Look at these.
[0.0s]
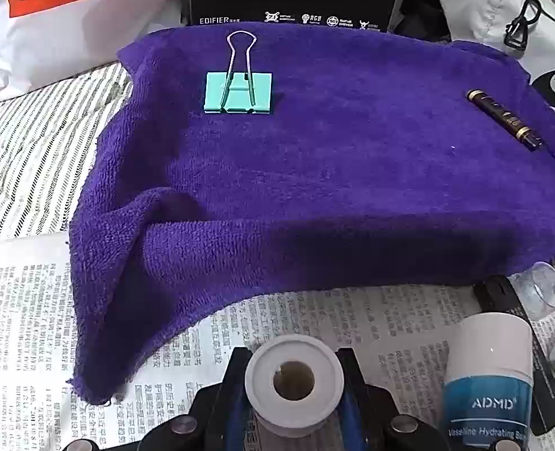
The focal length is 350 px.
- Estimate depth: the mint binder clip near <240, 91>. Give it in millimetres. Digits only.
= 208
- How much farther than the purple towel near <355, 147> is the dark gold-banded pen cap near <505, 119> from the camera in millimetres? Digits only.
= 43
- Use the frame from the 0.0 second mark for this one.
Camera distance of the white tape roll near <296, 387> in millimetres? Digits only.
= 102
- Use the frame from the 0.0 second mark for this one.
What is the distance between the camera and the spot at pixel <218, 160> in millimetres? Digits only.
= 182
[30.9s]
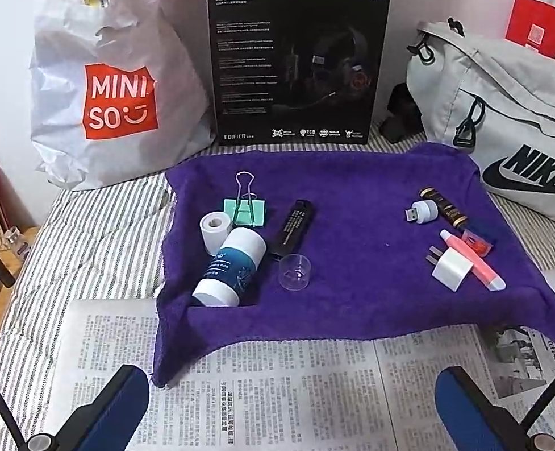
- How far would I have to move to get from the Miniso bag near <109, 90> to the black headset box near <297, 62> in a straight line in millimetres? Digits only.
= 219
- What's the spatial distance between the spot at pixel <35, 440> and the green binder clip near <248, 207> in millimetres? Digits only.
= 299
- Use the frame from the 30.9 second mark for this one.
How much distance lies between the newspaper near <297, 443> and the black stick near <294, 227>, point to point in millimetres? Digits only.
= 194
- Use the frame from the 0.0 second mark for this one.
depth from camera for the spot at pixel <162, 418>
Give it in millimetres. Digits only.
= 106
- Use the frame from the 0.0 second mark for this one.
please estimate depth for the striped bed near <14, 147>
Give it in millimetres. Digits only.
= 200
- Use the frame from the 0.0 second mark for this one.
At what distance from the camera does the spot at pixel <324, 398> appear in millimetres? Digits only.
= 87
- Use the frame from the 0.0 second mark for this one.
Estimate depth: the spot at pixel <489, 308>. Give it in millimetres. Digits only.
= 135
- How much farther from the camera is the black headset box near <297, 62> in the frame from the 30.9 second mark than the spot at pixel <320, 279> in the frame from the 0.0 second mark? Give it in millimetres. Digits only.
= 256
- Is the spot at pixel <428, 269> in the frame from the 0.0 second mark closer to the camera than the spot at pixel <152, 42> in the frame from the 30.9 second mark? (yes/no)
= yes
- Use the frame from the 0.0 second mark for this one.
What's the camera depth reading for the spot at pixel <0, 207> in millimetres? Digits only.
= 165
